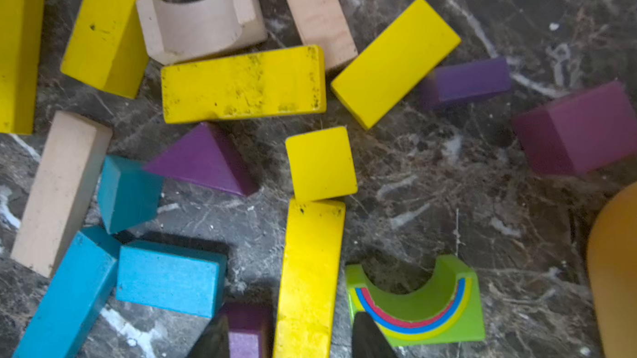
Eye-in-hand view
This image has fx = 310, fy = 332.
Suppose the picture is spun 180°: on which side of the purple cube at (248, 346) does the rainbow arch land, right or left?
Options: right | left
Answer:
left
Would a small leftward step of the gripper, as seen by the wrist camera, shrink its side-to-side gap to the rainbow arch?
Options: no | yes
Answer:
no
